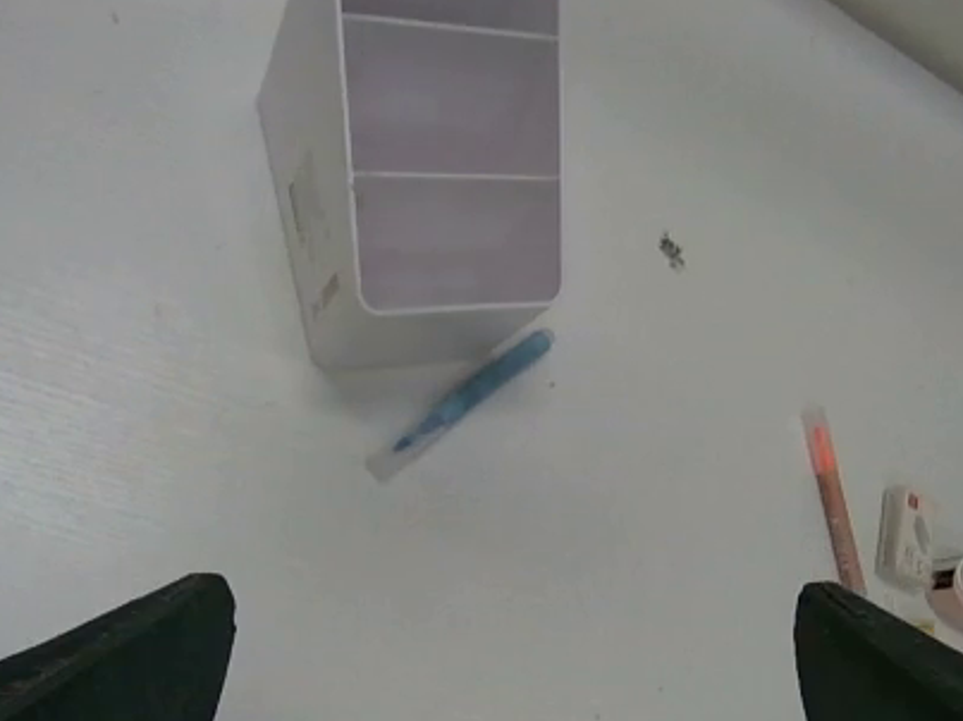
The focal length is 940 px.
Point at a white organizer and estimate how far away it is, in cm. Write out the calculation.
Location: (412, 99)
Opposite edges: (266, 134), (560, 134)
Size in pixels = 560 − 266 = 294 px
Actual size ≈ 13.1 cm
Distance = focal length × actual size / size in pixels = 940 × 13.1 / 294 = 41.9 cm
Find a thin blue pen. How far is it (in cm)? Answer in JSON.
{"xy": [512, 361], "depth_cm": 46.1}
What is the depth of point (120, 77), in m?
0.401
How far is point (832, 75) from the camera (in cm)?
62.8
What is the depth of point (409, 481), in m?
0.422
